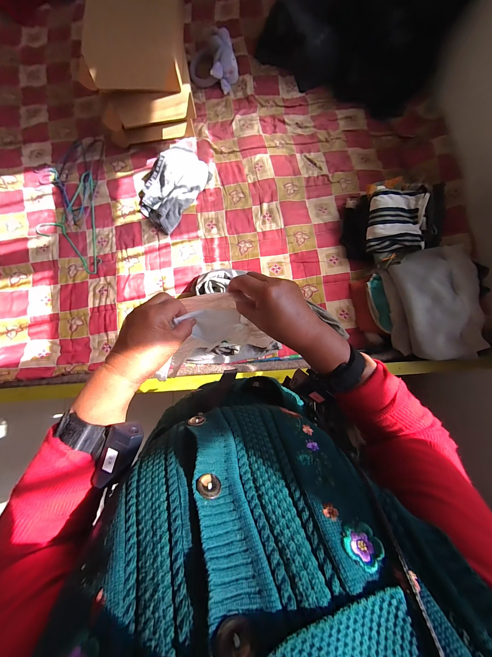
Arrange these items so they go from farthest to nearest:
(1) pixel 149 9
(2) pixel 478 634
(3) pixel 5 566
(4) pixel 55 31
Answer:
(4) pixel 55 31 → (1) pixel 149 9 → (3) pixel 5 566 → (2) pixel 478 634

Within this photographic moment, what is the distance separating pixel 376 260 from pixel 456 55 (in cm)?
74.4

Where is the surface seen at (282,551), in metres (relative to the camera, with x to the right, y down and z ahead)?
(0.026, 0.160, 0.167)

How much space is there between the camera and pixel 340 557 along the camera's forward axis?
165 mm

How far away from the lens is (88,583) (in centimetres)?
17.1

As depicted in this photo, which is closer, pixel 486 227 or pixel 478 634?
pixel 478 634

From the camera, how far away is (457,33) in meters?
0.752

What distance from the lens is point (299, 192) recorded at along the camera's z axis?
85.2 centimetres

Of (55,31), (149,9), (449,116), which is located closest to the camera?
(149,9)

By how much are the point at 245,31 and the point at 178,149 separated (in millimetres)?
658

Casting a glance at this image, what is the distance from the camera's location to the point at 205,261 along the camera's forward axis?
32.35 inches

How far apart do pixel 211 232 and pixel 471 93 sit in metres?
0.953

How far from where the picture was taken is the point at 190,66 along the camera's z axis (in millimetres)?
915

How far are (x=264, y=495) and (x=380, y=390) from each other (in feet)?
0.629

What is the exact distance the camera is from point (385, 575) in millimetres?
158

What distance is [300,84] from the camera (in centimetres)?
89.0

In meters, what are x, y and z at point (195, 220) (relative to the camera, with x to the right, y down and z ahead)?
(-0.181, -0.392, 0.846)

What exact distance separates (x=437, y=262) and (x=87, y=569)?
89.5cm

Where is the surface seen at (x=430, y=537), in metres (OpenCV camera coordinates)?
(0.141, 0.159, 0.178)

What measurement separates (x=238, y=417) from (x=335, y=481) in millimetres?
121

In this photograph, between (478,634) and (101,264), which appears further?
(101,264)

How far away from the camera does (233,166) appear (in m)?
0.863
